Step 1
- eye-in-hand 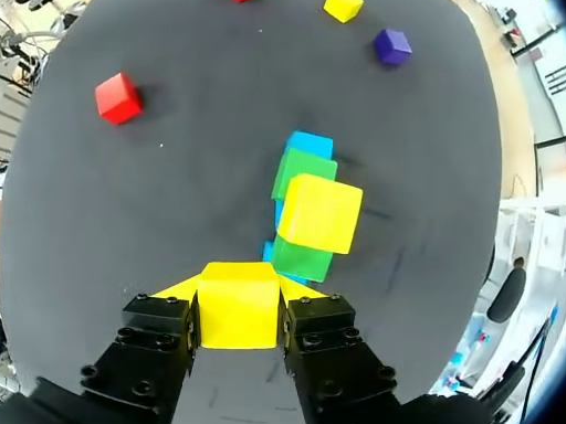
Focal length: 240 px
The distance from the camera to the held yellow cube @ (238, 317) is 3.2 in.
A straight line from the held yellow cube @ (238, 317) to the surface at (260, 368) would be 6.0 in long.
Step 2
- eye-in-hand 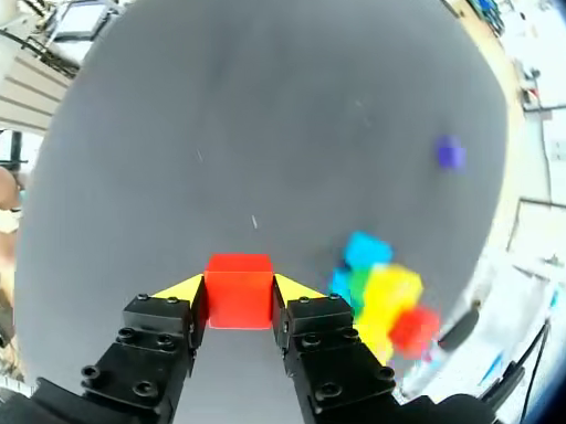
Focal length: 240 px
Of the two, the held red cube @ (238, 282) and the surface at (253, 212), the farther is the surface at (253, 212).
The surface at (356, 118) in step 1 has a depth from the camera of 7.7 in.
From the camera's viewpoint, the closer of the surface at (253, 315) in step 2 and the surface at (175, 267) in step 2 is the surface at (253, 315) in step 2.
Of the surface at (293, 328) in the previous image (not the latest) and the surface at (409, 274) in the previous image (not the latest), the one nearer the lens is the surface at (293, 328) in the previous image (not the latest).
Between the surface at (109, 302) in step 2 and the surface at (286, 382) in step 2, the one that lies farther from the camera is the surface at (286, 382) in step 2.
